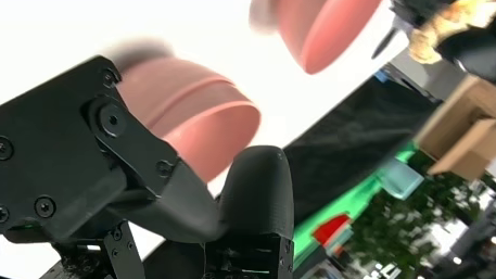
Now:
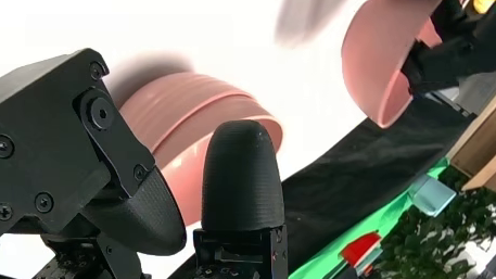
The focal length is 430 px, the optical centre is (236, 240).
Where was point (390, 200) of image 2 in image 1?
[359, 182]
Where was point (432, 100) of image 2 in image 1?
[401, 85]
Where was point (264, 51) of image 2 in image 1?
[242, 37]
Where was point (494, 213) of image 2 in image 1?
[457, 196]
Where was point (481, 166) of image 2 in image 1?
[446, 151]
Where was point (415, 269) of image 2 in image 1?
[382, 250]
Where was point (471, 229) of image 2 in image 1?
[436, 212]
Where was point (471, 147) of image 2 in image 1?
[438, 132]
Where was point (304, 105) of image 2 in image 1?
[279, 89]
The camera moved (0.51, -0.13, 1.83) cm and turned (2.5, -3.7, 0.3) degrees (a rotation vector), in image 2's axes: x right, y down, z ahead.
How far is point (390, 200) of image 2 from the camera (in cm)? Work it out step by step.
In image 1: (359, 182)
Lens distortion: small
Corrected for the turn = (359, 182) rotated by (-2.5, 3.7, -0.3) degrees = (389, 199)
Shift in x = 389 − 390 = -1 px, too small to triangulate
Depth by eye ≈ 92.4 cm
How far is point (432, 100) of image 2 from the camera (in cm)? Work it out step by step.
In image 1: (401, 85)
Lens distortion: small
Corrected for the turn = (401, 85) rotated by (-2.5, 3.7, -0.3) degrees = (430, 101)
Shift in x = 430 − 432 = -2 px, too small to triangulate
Depth by eye ≈ 97.6 cm
